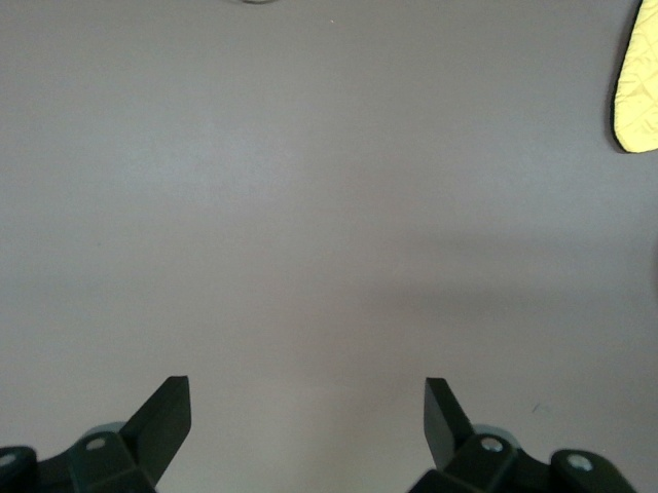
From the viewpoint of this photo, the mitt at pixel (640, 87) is 0.565 m away.
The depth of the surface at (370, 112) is 0.590 m.
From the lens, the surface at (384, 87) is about 0.586 m away.
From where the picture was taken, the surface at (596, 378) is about 0.644 m away.
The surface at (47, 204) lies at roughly 0.618 m from the camera.
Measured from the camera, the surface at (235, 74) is 0.587 m away.
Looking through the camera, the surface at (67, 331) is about 0.647 m away.
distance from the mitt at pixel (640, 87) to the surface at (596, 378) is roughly 0.449 m
